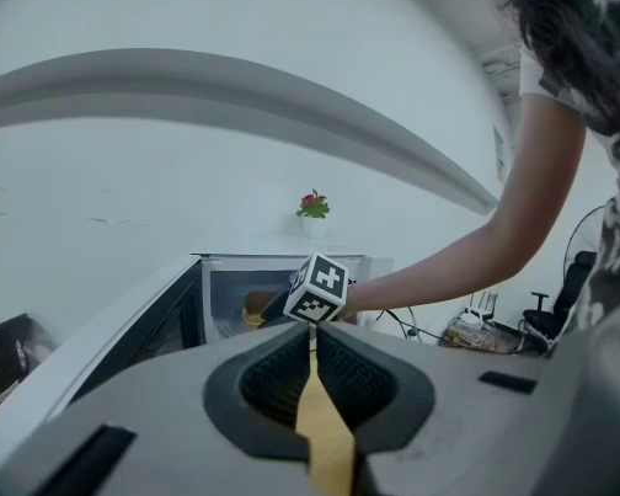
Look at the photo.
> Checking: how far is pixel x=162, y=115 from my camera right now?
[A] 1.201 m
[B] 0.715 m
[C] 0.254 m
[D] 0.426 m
D
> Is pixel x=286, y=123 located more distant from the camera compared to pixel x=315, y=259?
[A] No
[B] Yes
B
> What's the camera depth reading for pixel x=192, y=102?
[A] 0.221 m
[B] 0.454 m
B
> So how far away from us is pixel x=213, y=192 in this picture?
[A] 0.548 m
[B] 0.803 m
A
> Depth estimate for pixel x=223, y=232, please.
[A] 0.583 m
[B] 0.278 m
A
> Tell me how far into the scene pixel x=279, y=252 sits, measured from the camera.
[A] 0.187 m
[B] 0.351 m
B
